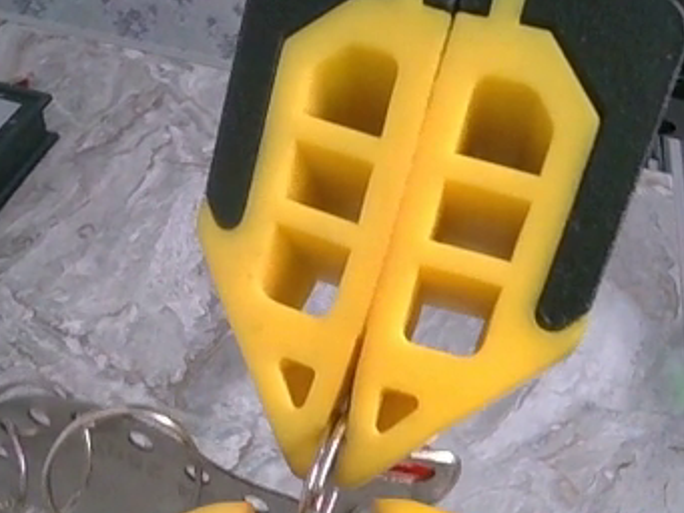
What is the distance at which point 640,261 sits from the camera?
61.8cm

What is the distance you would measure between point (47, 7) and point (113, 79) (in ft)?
0.649

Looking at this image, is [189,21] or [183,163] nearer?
[183,163]

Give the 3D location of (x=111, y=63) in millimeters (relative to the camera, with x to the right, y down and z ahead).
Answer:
(-213, -179, 715)

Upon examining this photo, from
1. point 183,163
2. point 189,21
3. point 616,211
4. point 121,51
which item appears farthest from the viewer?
point 189,21

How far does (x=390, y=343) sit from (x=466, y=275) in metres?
0.013

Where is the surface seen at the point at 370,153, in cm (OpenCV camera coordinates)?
(0.3, -1.3, 9.8)

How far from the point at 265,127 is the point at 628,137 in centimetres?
4.4

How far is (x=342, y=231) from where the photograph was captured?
0.100 metres

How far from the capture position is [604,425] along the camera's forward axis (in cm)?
51.1

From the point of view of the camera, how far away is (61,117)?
2.148 feet

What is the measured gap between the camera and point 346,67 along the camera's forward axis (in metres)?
0.101

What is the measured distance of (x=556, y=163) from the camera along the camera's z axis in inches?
3.68

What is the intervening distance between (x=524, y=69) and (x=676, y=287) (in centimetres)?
56.2

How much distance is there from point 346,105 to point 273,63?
0.012 m

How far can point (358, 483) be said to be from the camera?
0.105m

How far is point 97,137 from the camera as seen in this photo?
0.642m

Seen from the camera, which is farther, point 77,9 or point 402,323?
point 77,9

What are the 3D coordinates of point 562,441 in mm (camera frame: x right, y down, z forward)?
(137, 116, 499)

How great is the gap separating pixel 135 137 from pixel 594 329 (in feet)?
1.280

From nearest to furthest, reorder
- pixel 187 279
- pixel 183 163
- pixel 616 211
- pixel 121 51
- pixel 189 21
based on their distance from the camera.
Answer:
pixel 616 211 → pixel 187 279 → pixel 183 163 → pixel 121 51 → pixel 189 21

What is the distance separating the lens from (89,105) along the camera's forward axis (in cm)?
67.0
